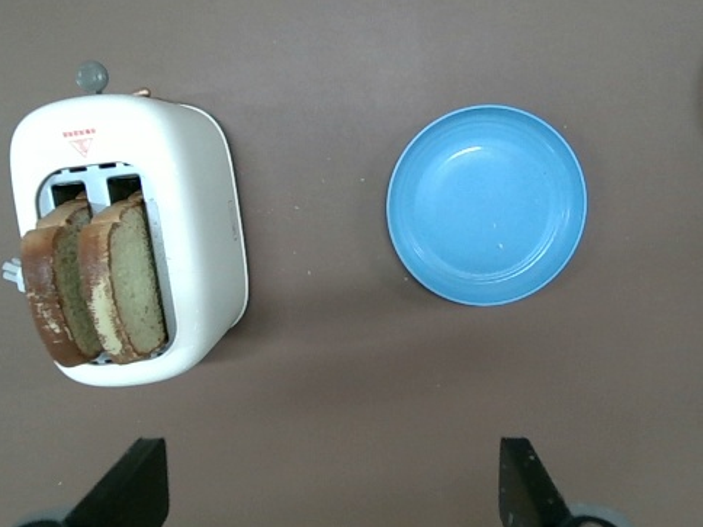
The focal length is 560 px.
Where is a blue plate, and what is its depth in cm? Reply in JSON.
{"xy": [487, 188], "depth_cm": 56.6}
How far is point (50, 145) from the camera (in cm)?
40.3
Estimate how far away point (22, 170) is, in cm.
40.6
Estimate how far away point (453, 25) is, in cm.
55.1
